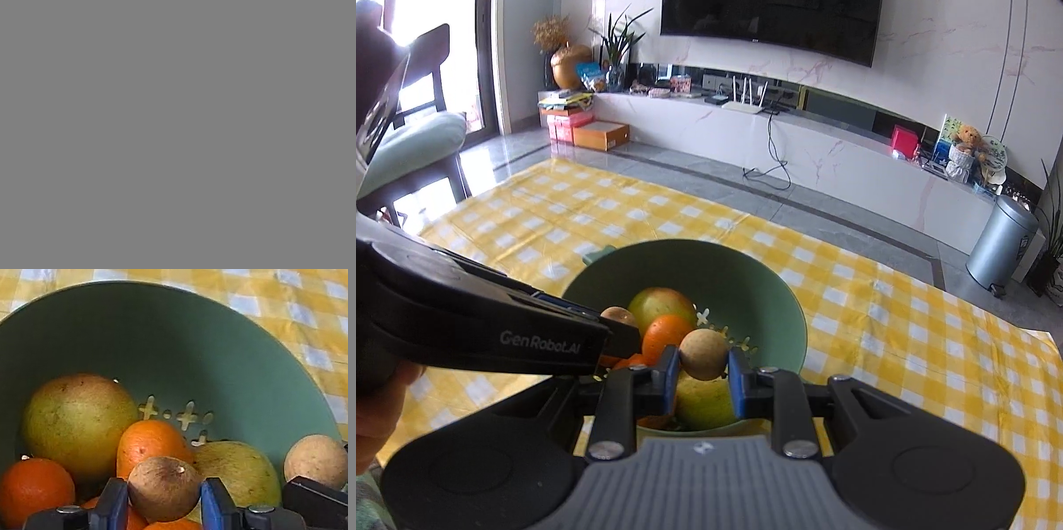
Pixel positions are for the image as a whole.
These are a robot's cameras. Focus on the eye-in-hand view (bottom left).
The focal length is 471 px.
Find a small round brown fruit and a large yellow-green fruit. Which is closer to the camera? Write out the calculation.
Small round brown fruit: at (164, 489), depth: about 14.5 cm
Large yellow-green fruit: at (80, 423), depth: about 23.6 cm
Compare the depths: 14.5 < 23.6
Closer: small round brown fruit
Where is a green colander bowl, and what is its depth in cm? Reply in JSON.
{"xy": [168, 330], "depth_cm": 29.6}
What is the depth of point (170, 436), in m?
0.219
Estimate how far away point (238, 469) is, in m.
0.235
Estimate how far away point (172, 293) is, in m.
0.284
